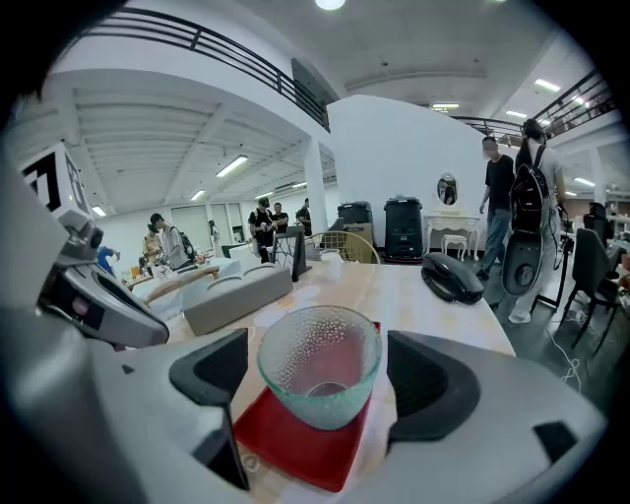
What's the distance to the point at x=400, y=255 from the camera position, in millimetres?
The camera is 2175mm from the point at x=400, y=255.
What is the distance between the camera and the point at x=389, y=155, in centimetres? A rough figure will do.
The point at x=389, y=155 sits about 230cm away.
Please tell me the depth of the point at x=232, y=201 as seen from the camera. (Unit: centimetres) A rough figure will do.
The point at x=232, y=201 sits about 466cm away.
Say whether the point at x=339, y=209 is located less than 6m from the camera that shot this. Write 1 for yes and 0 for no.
1
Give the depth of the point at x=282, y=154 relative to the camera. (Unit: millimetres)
Approximately 2906mm.
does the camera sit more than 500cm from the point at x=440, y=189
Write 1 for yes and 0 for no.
0
